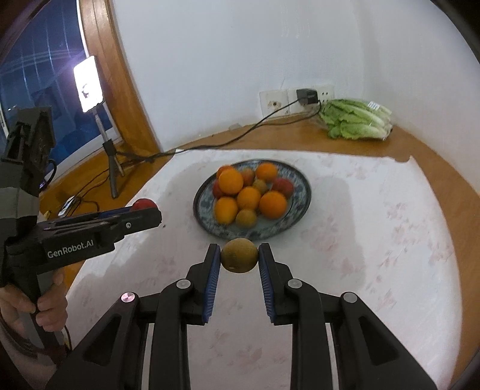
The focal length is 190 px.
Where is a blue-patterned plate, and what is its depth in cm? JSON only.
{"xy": [265, 228], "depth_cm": 23.3}
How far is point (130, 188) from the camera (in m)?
0.416
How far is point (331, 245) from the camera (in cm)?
19.8
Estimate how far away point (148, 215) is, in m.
0.145
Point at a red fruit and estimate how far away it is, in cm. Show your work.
Position in the image: (284, 186)
Endpoints: (273, 181), (293, 192)
Span in the image = sqrt((293 - 273)**2 + (192 - 181)**2) = 23 px
Real span ~ 3.1 cm
Distance = focal length * real span / span in the image = 190 * 3.1 / 23 = 25.6 cm
